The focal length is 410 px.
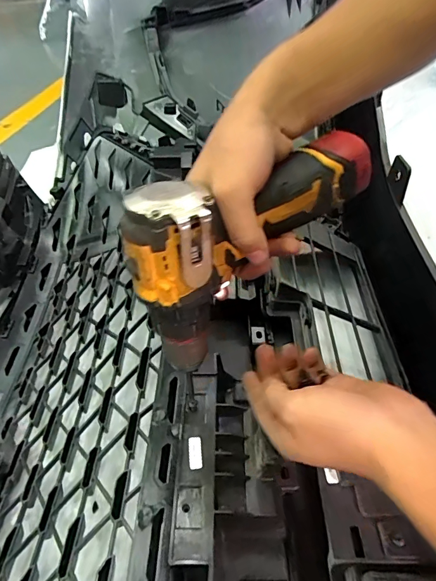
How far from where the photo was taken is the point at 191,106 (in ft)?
2.555

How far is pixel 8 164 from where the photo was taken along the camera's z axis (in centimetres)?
69.8

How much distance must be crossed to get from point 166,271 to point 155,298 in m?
0.025

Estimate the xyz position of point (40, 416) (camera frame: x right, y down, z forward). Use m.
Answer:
(-0.211, 0.150, 0.482)

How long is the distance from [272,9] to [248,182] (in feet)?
2.364

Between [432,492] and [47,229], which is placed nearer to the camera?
[432,492]

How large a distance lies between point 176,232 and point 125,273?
347 mm

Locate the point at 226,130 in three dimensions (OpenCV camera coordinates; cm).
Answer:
(0.6, -11.5, 29.0)

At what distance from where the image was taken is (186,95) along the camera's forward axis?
78.4 cm

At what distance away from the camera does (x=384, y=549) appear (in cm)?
32.3

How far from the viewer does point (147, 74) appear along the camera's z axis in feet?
2.683

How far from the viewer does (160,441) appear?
0.388 meters

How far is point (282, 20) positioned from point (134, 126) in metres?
0.375

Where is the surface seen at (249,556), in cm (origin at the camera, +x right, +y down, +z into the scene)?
(2.6, 22.2, 34.0)

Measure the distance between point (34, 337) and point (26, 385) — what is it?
0.077 meters

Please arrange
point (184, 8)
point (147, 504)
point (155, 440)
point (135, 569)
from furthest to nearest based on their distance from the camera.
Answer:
1. point (184, 8)
2. point (155, 440)
3. point (147, 504)
4. point (135, 569)

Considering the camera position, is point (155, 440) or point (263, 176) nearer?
point (263, 176)

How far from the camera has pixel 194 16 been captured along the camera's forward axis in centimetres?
80.2

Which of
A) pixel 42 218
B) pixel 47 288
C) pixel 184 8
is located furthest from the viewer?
pixel 184 8

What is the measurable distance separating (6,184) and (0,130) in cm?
79.0

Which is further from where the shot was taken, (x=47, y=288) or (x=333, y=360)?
(x=47, y=288)

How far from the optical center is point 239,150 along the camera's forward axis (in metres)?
0.275

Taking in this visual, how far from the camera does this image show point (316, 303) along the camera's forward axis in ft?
1.742
